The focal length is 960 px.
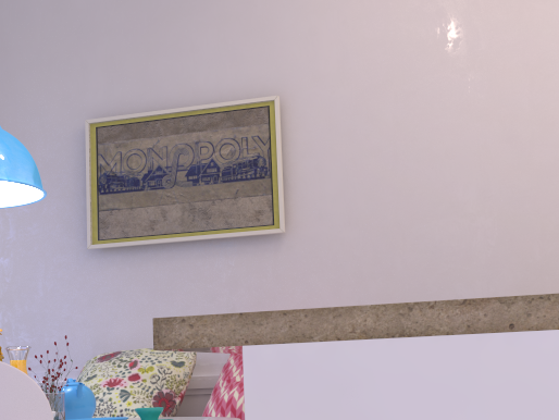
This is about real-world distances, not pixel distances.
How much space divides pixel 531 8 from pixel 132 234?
2.05 meters

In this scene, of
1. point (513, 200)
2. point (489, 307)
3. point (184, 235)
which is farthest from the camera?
point (184, 235)

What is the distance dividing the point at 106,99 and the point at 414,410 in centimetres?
372

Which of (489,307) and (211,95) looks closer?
(489,307)

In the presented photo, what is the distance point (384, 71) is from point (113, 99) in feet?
4.36

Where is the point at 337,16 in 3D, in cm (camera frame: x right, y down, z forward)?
(26, -88, 445)

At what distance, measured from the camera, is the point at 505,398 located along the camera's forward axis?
1202 mm

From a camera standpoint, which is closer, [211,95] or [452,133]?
[452,133]

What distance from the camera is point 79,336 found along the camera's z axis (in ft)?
15.0

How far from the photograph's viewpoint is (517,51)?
165 inches

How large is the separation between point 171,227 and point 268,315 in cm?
318

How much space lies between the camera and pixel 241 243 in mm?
4412

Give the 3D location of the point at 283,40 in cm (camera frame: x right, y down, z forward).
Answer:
(2, -78, 451)

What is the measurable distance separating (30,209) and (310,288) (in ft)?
4.86

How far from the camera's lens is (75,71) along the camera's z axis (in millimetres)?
4796

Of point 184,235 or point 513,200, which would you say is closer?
point 513,200

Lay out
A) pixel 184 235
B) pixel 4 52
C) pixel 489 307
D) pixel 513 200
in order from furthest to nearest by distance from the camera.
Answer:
pixel 4 52
pixel 184 235
pixel 513 200
pixel 489 307

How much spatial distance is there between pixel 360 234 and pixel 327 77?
2.42ft

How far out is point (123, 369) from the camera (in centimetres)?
412

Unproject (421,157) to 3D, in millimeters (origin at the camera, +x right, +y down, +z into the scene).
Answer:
(620, -229, 4242)

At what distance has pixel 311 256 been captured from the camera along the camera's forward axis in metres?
4.31

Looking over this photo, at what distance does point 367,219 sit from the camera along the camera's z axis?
168 inches

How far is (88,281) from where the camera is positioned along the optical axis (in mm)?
4600
